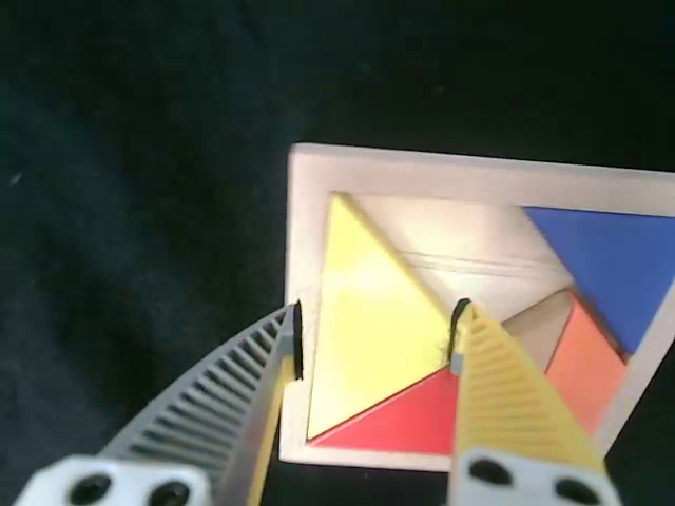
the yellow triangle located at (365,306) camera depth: 15.3 cm
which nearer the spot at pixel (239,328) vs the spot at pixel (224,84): The spot at pixel (224,84)
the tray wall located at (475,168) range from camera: 13.1 cm
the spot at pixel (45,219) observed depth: 14.7 cm
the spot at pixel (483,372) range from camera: 10.2 cm
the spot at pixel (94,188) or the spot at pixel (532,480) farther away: The spot at pixel (94,188)
